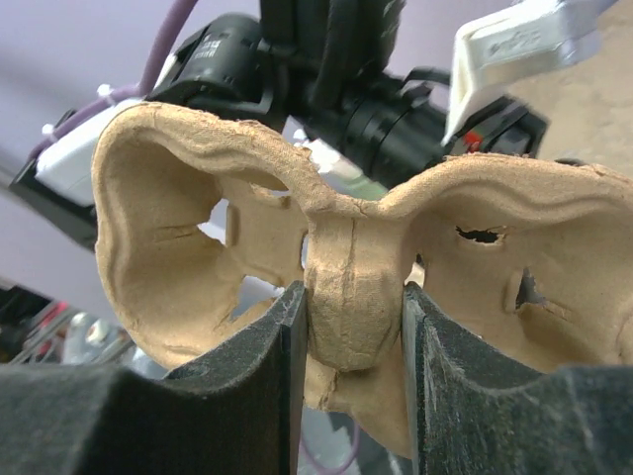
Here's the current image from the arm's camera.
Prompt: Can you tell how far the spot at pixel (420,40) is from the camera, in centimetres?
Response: 69.4 cm

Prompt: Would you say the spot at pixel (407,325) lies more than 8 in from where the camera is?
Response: no

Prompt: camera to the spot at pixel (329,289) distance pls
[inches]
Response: 5.3 in

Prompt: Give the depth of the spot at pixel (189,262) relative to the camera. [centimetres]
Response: 19.5 cm

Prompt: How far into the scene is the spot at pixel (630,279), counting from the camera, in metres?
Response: 0.130 m

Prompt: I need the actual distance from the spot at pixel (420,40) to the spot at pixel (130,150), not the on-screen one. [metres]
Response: 0.655 m

